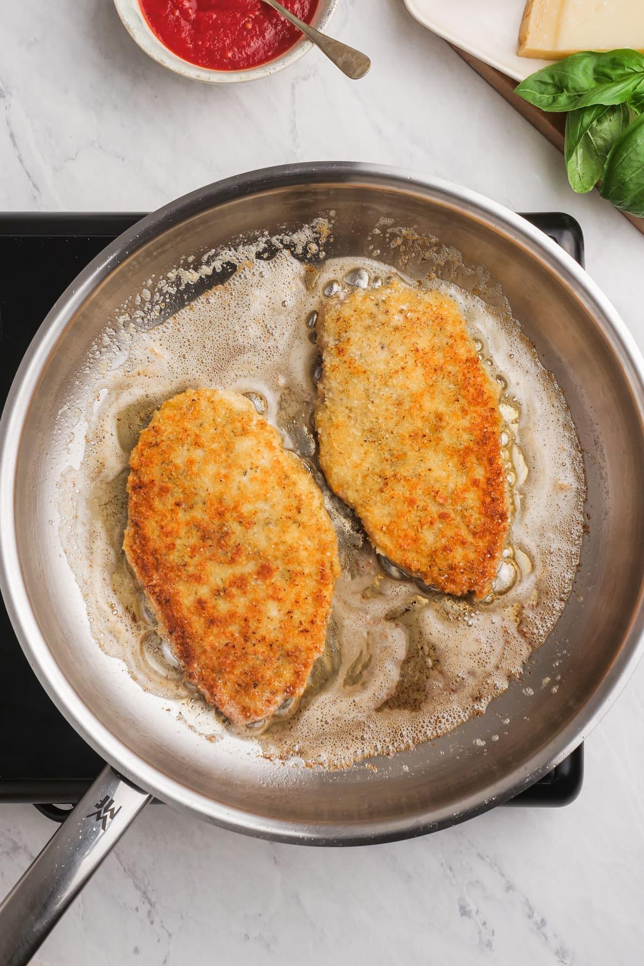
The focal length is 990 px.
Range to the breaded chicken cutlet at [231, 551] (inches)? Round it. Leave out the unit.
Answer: 17
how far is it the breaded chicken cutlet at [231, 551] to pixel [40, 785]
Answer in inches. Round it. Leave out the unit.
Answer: 5
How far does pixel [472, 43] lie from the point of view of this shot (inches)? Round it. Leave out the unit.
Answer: 18
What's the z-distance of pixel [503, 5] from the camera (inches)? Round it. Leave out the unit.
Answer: 18
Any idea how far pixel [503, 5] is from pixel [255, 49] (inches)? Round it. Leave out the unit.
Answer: 5
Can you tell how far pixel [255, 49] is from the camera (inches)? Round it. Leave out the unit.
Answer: 18
